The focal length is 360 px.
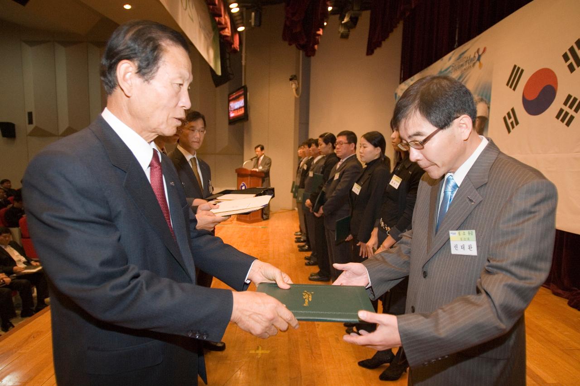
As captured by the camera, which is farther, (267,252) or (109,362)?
(267,252)

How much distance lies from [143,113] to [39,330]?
3054 mm

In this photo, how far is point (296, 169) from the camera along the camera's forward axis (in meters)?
10.4

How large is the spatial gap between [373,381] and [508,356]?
148cm

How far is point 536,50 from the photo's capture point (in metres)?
3.26

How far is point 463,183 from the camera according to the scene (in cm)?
117

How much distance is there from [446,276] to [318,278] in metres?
3.41

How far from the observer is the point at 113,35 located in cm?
102

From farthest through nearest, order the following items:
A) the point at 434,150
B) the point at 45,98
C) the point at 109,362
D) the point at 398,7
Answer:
the point at 45,98 → the point at 398,7 → the point at 434,150 → the point at 109,362

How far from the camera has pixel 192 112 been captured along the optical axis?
9.87 ft

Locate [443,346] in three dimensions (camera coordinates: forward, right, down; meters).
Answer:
(0.98, 0.42, 0.42)

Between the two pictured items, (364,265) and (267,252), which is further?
(267,252)

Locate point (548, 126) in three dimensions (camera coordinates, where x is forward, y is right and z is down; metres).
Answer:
(3.14, 2.28, -0.59)

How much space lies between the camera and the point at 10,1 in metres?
7.51

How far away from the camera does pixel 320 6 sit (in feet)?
19.5

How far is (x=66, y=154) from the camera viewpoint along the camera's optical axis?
883 mm

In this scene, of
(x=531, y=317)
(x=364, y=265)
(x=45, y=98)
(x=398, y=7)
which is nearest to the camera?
(x=364, y=265)

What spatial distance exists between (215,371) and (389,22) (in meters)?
6.34

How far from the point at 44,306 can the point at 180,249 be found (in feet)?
13.0

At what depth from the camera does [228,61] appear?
8.04 meters

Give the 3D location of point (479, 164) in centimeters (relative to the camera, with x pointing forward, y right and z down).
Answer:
(117, 62, -9)

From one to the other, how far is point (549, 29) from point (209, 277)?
3.60 metres

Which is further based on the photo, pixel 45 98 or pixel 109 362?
pixel 45 98
